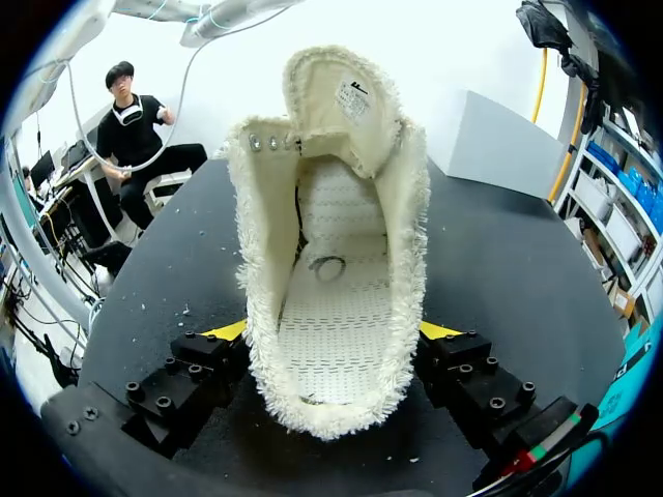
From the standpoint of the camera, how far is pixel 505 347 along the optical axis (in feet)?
0.349

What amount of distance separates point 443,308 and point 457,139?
0.251 m

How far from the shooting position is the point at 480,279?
0.152 meters

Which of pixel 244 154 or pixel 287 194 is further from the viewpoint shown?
pixel 287 194

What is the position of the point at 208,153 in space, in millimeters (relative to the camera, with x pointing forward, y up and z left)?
(1440, 742, 995)

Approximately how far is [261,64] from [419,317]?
1565 millimetres

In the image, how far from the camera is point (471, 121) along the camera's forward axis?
0.226 metres

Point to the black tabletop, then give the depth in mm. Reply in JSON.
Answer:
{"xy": [497, 258], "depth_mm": 170}

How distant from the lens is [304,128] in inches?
5.08

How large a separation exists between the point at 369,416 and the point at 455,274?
0.132 meters

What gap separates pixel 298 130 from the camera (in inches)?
5.03

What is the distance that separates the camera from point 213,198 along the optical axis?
216 mm

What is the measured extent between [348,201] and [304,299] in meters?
0.075

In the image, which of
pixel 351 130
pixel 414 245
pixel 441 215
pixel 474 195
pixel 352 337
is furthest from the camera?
pixel 474 195

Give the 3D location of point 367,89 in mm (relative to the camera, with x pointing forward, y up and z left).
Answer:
(94, 84, -18)

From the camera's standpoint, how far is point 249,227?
0.283 feet

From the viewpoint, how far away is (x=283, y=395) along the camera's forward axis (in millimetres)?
62

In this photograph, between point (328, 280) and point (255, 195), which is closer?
point (255, 195)
